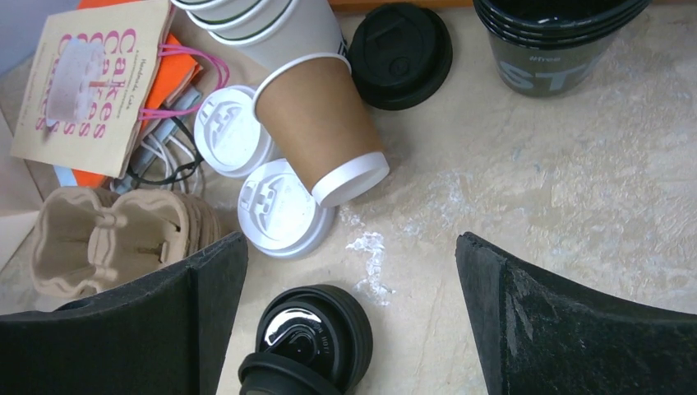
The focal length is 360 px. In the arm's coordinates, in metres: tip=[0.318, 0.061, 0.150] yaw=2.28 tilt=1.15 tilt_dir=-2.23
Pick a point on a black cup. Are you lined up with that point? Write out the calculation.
Black cup: at (544, 66)
Where the gripper would land if it went straight down: (427, 257)
Offset right in the image ≈ 0.088 m
Offset up in the image ≈ 0.102 m
Image right, in the arm's axes = (cos(yaw), sin(yaw)) = (cos(2.28), sin(2.28)) = (-0.651, 0.759)
Image up, in the arm's axes = (-sin(yaw), cos(yaw)) = (-0.759, -0.651)
Move = offset right · image right + offset up · image up = 0.088 · (-0.651, 0.759) + 0.102 · (-0.759, -0.651) = (-0.135, 0.000) m
New position = tip + move = (0.318, 0.061) + (-0.135, 0.000) = (0.183, 0.061) m
Length of the move = √((-0.135)² + 0.000²) = 0.135 m
Lined up (within 0.02 m)? 0.135 ≥ 0.02, so no
